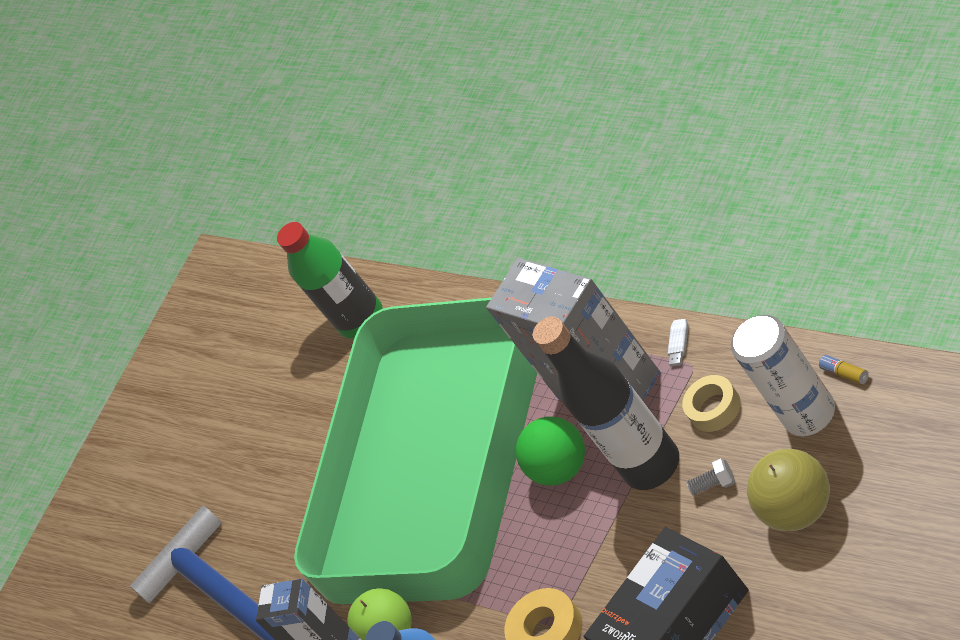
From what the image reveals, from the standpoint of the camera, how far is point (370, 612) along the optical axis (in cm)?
318.2

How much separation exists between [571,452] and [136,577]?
0.51 metres

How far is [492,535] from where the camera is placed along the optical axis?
10.595 ft

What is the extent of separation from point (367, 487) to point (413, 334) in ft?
0.60

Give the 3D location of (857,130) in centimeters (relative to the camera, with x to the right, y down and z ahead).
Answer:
(49.5, -24.9, 438.9)

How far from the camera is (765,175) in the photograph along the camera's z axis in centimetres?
441.8

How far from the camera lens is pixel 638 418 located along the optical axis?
3.12m

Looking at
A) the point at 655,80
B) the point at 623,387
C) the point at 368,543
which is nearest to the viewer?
the point at 623,387

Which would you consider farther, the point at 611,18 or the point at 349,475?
the point at 611,18

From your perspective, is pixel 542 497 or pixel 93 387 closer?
pixel 542 497

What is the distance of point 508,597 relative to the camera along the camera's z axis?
10.460 feet

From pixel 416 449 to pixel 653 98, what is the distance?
1354 millimetres

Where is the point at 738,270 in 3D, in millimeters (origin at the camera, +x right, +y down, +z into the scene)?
(336, -64, 4345)

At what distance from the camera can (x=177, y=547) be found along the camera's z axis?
3389 millimetres

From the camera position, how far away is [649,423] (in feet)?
10.30

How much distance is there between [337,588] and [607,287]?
125.8cm

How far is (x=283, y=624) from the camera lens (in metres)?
3.05

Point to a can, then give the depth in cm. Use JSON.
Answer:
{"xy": [783, 375], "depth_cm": 306.1}
